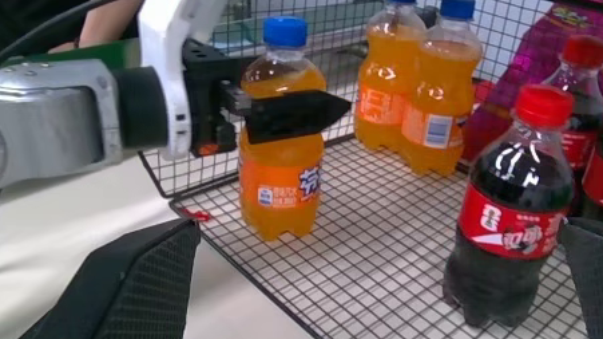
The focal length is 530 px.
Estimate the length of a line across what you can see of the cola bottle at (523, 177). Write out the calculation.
Real size ≈ 15.8 cm
Opposite edges: (474, 326), (554, 87)
Apparent size = √((554 − 474)² + (326 − 87)²) = 252 px
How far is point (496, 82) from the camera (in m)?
0.506
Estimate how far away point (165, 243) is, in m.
0.083
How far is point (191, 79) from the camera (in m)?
0.293
